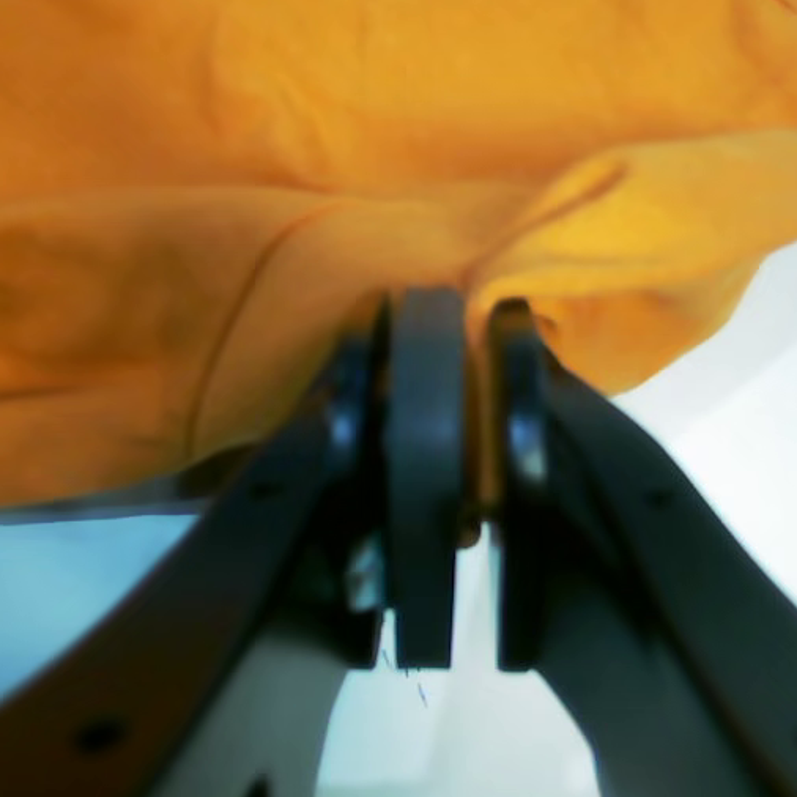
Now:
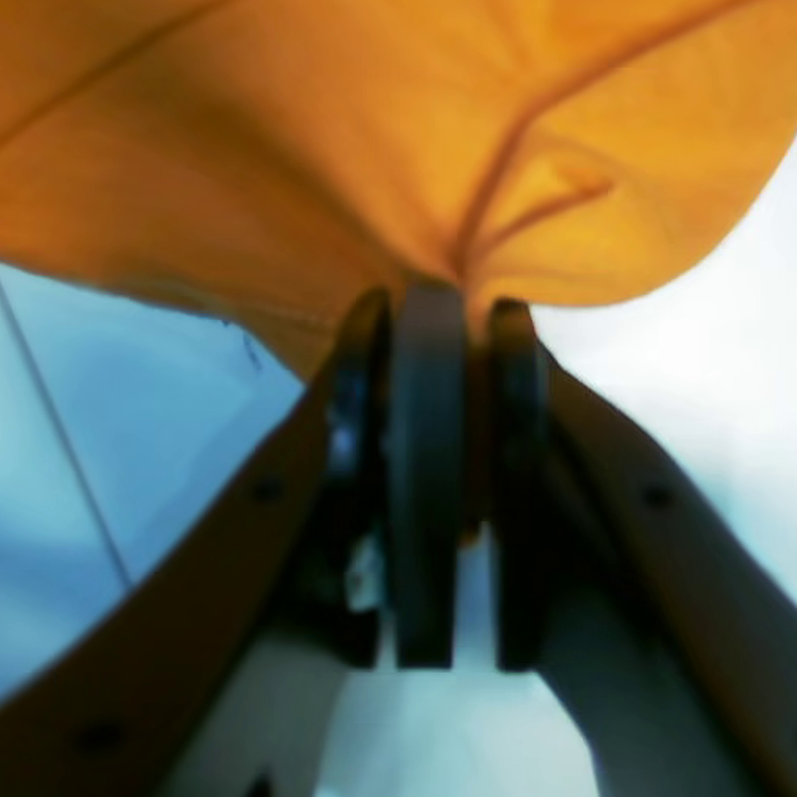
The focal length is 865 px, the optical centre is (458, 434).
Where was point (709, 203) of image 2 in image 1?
hidden
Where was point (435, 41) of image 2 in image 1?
hidden
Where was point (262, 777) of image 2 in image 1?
on the gripper
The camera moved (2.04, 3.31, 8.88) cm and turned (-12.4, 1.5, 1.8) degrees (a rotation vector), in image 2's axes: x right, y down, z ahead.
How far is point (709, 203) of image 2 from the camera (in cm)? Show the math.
Match in image 1: hidden, so can't triangulate
Estimated depth ≈ 12.8 cm
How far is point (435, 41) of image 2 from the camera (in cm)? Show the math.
Match in image 1: hidden, so can't triangulate
Estimated depth ≈ 12.2 cm
